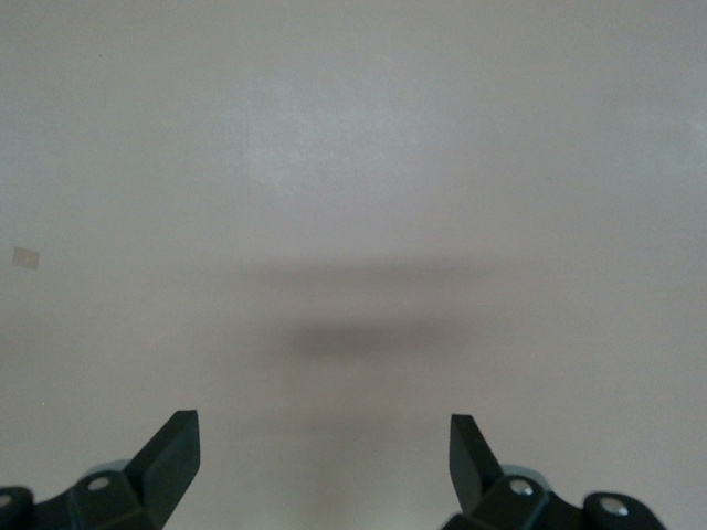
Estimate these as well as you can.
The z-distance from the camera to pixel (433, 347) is 0.563 metres.
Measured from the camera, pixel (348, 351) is 0.560 metres away.
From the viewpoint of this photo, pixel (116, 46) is 0.489 metres away.
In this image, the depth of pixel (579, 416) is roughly 0.586 metres.
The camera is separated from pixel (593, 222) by 0.542 metres.
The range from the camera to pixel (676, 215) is 0.544 metres.
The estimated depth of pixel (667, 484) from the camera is 0.606 metres.
